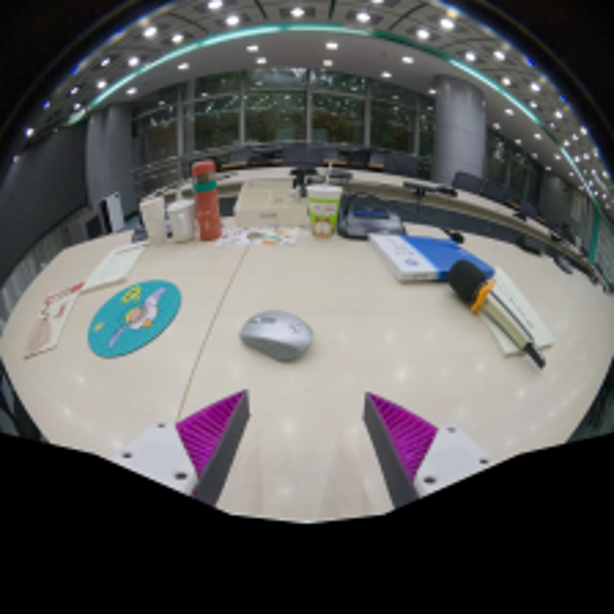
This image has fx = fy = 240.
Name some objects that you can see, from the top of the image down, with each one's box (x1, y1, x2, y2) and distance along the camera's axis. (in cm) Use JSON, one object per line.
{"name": "red bottle", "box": [192, 159, 222, 241], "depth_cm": 54.1}
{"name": "green and white cup", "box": [307, 184, 343, 238], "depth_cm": 52.7}
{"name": "black desk phone", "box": [337, 195, 406, 238], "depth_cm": 64.6}
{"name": "white mug", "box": [140, 197, 167, 247], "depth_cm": 54.0}
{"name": "white mug", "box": [167, 200, 195, 241], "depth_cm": 54.5}
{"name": "black microphone", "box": [441, 228, 463, 244], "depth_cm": 56.8}
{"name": "blue and white book", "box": [370, 233, 493, 282], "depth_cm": 49.2}
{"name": "black microphone", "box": [450, 260, 545, 367], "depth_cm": 36.4}
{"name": "round teal mouse pad", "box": [88, 280, 181, 359], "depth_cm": 35.7}
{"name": "silver computer mouse", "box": [241, 310, 312, 362], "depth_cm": 28.8}

